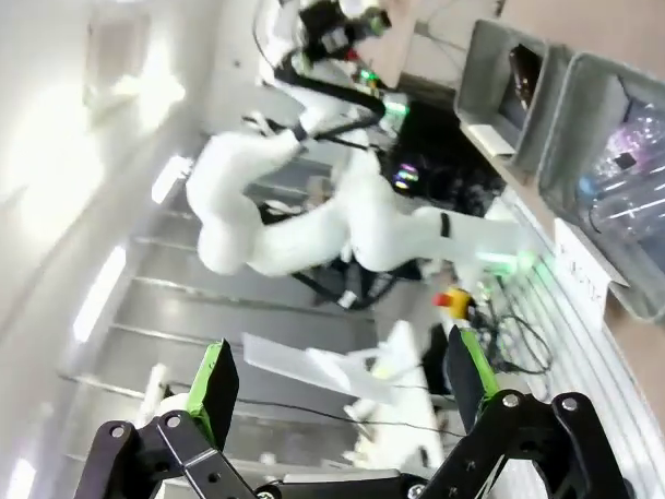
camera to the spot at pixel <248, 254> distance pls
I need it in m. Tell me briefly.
The spot at pixel <248, 254> appears at a camera distance of 0.77m.
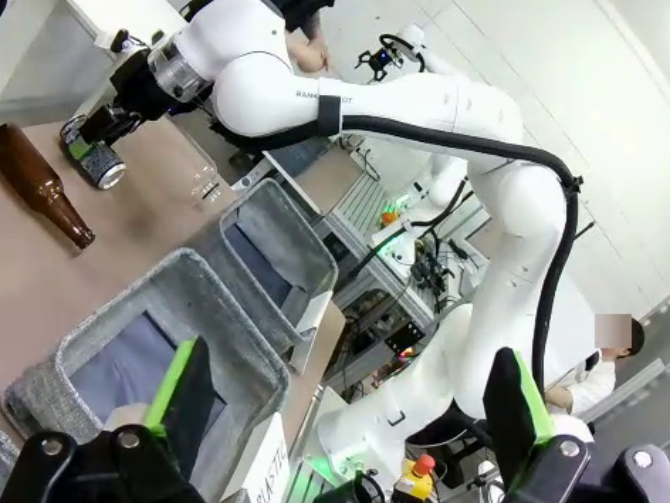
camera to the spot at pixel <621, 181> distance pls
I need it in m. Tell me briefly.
The spot at pixel <621, 181> appears at a camera distance of 2.90m.
